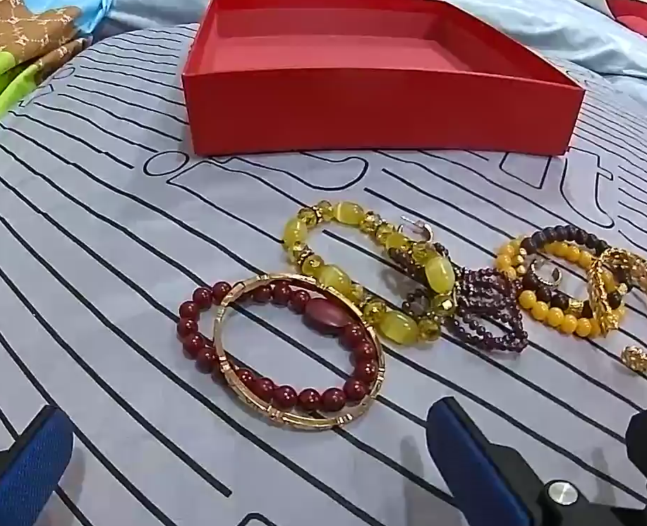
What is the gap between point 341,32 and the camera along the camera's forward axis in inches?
15.75

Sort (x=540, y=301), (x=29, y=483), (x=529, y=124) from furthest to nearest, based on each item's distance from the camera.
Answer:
(x=529, y=124) > (x=540, y=301) > (x=29, y=483)

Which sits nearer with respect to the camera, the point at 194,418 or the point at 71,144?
the point at 194,418

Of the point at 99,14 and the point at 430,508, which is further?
the point at 99,14

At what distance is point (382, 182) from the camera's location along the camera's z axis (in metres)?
0.219

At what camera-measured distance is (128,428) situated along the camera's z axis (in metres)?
0.121

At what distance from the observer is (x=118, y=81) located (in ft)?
1.028

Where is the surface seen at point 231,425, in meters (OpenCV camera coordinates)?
(-0.028, 0.051, 0.127)

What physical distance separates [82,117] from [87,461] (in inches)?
9.68

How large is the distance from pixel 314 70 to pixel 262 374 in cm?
14.5

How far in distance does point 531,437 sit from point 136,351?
14.4 centimetres

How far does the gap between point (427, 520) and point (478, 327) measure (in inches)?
2.83

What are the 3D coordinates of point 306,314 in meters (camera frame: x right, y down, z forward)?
(-0.006, 0.019, 0.157)

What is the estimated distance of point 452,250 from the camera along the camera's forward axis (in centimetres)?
19.1

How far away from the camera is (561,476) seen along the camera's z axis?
0.119 meters

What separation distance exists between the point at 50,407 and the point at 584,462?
0.174 m

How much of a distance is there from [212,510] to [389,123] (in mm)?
201

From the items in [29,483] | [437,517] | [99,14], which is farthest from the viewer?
[99,14]

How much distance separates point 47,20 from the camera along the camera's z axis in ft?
1.189

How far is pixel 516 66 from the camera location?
29.1 cm

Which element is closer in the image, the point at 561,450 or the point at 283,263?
the point at 561,450

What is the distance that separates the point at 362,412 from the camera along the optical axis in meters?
0.133

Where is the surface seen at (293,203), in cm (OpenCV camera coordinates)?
(-1.4, -2.8, 20.5)
